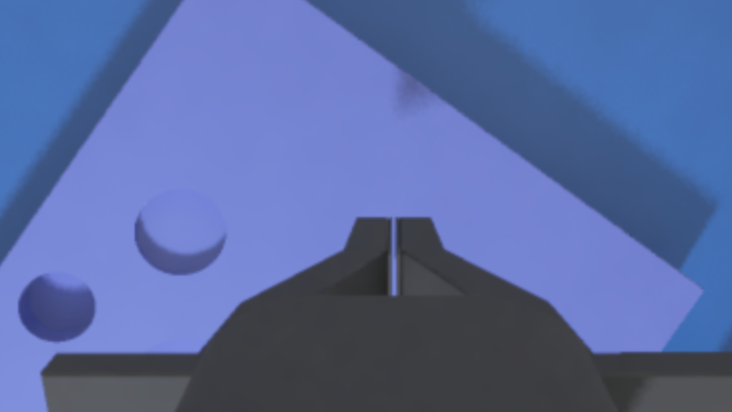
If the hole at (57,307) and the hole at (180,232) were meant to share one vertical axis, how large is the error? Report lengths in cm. 4.0 cm
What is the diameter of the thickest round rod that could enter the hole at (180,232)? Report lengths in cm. 2.6 cm
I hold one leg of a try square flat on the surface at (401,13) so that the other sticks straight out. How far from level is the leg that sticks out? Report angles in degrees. 90°
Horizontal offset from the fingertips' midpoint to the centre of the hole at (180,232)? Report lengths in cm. 5.8 cm
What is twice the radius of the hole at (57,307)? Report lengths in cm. 2.1 cm
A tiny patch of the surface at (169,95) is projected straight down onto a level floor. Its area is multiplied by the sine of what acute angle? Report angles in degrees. 90°
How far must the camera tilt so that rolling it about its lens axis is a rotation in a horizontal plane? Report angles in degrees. 14°
